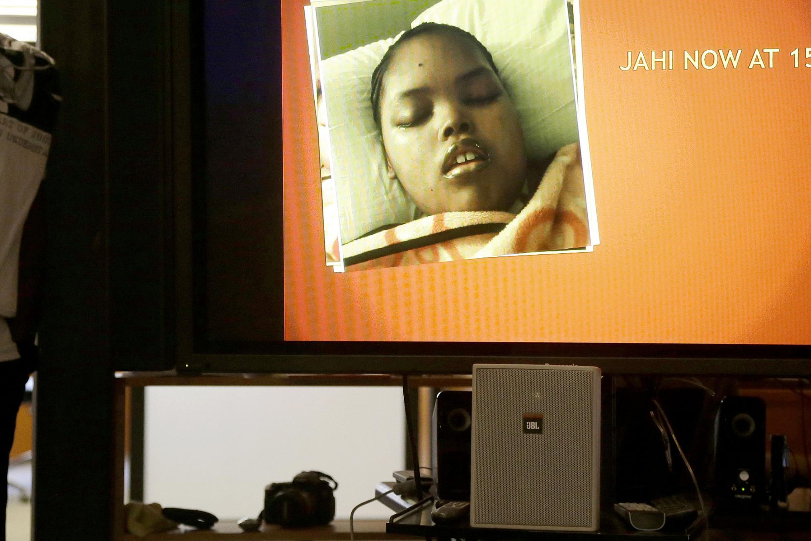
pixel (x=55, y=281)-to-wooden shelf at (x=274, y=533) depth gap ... 0.47m.
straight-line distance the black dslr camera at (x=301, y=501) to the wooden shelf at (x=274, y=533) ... 0.09m.
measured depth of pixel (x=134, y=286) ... 2.30m.
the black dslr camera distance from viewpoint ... 3.05m.
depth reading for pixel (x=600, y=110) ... 2.21m.
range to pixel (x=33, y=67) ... 2.49m.
